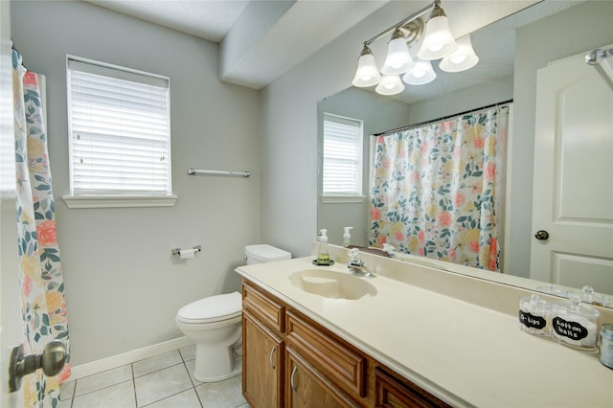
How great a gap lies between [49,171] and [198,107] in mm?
1091

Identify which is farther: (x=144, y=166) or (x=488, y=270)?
(x=144, y=166)

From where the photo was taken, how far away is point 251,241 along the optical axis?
8.48ft

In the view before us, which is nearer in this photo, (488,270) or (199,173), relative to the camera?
(488,270)

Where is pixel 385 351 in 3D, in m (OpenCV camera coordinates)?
(0.22, 0.40, 0.74)

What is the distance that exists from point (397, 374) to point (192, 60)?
99.4 inches

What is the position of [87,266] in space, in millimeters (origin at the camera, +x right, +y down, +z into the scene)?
(-1528, 438, 1895)

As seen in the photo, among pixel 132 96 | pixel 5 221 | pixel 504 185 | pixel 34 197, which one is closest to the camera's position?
pixel 5 221

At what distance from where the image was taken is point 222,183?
7.89 ft

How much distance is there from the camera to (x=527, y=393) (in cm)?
59

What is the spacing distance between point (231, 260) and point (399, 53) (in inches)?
80.4

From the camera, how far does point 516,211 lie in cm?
102

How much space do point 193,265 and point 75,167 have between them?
109cm

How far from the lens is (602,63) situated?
1.92 feet

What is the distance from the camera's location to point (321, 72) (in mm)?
1867

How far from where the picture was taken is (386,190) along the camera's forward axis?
59.3 inches

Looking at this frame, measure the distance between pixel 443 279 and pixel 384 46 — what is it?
4.00 feet

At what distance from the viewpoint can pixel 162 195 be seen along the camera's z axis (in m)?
2.11

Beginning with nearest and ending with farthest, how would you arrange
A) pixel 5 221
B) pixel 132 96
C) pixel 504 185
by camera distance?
1. pixel 5 221
2. pixel 504 185
3. pixel 132 96

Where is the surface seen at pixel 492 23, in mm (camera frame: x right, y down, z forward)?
(738, -715, 1074)

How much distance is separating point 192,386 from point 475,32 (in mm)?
2498

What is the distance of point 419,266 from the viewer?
125 centimetres

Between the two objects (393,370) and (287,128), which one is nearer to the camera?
(393,370)
